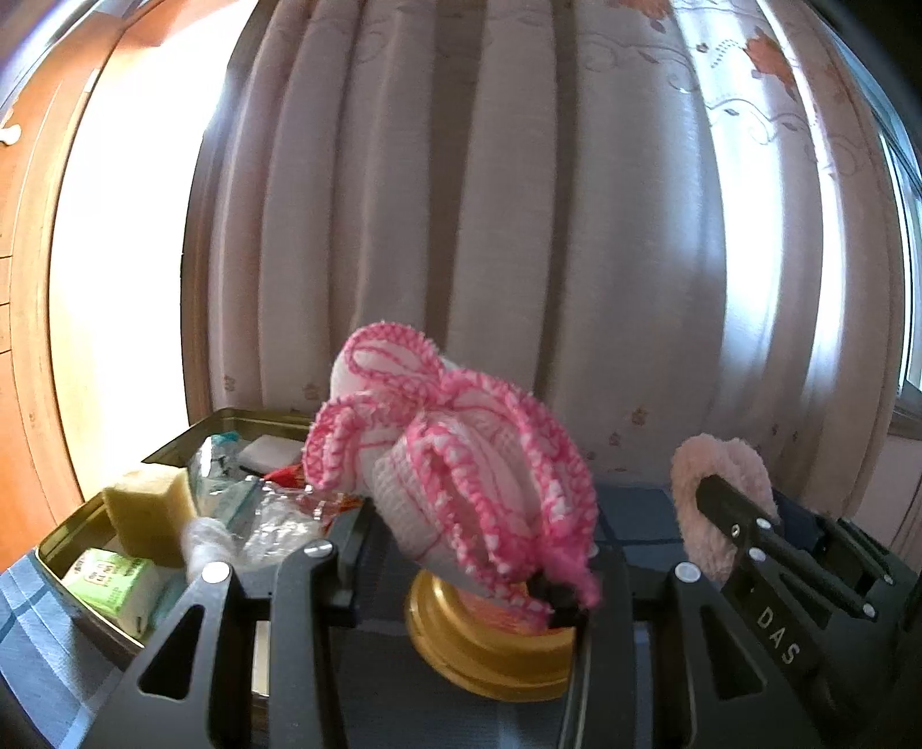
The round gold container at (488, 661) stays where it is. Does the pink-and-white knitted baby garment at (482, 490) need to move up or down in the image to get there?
down
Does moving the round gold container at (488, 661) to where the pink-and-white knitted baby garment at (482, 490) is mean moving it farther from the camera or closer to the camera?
closer
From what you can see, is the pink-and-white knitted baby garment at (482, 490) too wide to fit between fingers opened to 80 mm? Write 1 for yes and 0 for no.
0
